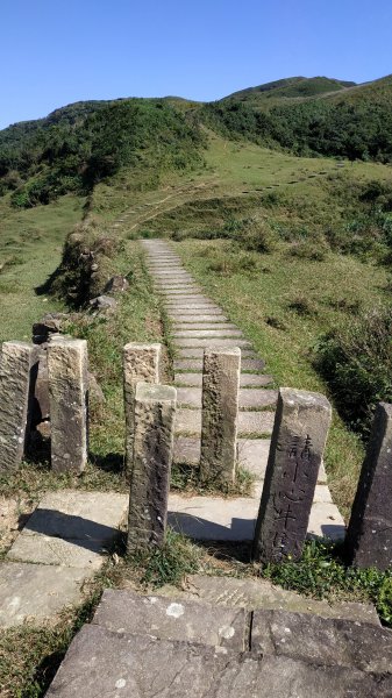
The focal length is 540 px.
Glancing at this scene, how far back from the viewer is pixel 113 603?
111 inches

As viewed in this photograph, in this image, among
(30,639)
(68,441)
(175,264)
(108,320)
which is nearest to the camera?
(30,639)

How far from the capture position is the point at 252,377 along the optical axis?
6.75 metres

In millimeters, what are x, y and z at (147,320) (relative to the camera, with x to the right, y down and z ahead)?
(-803, -469, 8945)

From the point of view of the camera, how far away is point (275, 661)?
2449 mm

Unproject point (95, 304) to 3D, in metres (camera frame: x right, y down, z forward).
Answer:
(-1.81, -0.81, 9.85)

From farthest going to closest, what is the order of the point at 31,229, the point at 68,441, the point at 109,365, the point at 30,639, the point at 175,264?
1. the point at 31,229
2. the point at 175,264
3. the point at 109,365
4. the point at 68,441
5. the point at 30,639

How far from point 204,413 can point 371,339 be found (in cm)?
421

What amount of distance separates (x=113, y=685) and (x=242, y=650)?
67cm

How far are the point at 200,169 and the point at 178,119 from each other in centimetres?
732

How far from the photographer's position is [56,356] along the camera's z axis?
12.9 feet

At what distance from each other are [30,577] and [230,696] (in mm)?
1475

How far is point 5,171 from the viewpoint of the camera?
4538cm

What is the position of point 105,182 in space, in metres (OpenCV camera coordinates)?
(-5.01, -9.22, 30.05)

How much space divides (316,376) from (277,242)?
1041cm

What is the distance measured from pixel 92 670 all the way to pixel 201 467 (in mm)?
1952

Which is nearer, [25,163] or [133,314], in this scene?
[133,314]

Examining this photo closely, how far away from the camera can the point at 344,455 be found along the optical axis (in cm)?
520

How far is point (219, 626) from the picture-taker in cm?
278

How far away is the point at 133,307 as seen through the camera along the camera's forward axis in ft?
31.0

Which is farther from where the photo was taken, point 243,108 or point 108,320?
point 243,108

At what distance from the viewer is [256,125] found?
41312 mm
